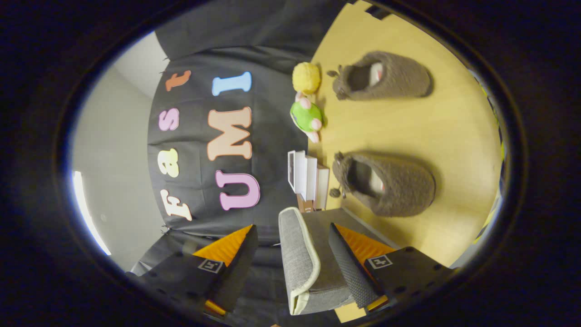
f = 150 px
<question>How far back from the lens is the spot at [232, 199]?</question>
<answer>The camera is 96.7 centimeters from the spot at [232, 199].</answer>
<question>How far back from the lens is the spot at [216, 218]?</question>
<answer>The camera is 98.6 centimeters from the spot at [216, 218].</answer>
<question>How far back from the lens is the spot at [179, 178]?</question>
<answer>The camera is 89.0 centimeters from the spot at [179, 178].</answer>
<question>How far back from the lens is the spot at [304, 74]?</question>
<answer>The camera is 46.7 centimeters from the spot at [304, 74].</answer>
<question>How far back from the lens is the spot at [260, 230]?</question>
<answer>The camera is 100.7 centimeters from the spot at [260, 230].</answer>
<question>How far back from the lens is the spot at [193, 160]?</question>
<answer>The camera is 88.1 centimeters from the spot at [193, 160].</answer>
